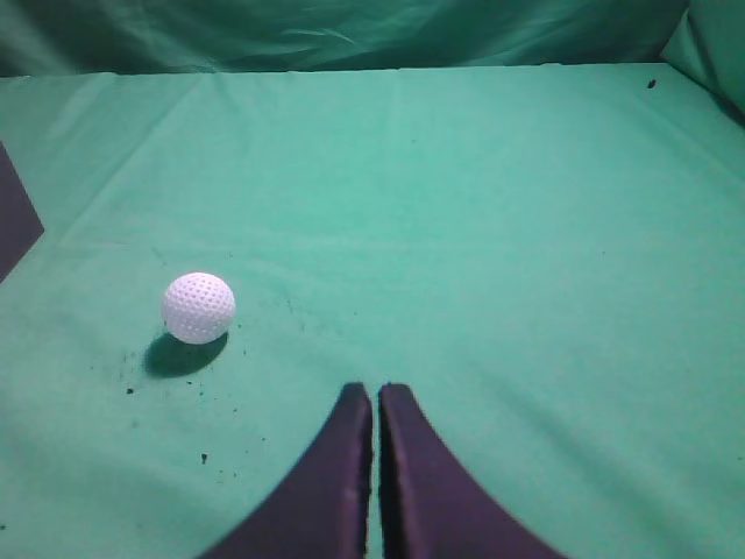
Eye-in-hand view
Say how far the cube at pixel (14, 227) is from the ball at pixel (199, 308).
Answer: 18.9 cm
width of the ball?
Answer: 3.8 cm
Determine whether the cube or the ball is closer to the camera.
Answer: the ball
